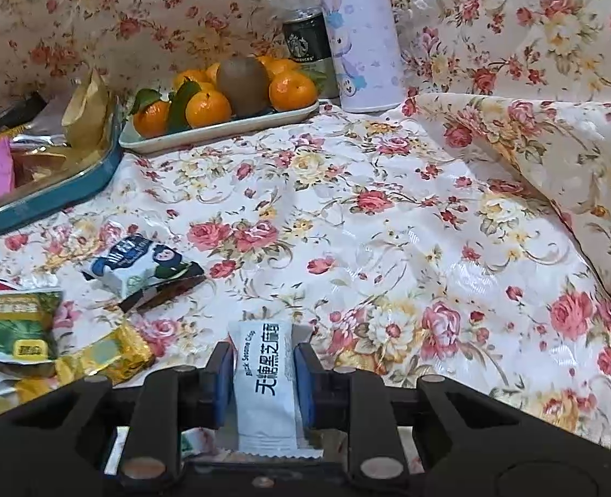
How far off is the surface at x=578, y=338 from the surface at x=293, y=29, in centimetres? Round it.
36 cm
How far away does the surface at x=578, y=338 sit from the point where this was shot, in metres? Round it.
0.16 m
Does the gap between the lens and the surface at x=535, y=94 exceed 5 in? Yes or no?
yes
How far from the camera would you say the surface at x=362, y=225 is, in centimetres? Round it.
24 cm
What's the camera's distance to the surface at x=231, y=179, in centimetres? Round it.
29 cm
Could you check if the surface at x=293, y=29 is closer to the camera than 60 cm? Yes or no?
yes
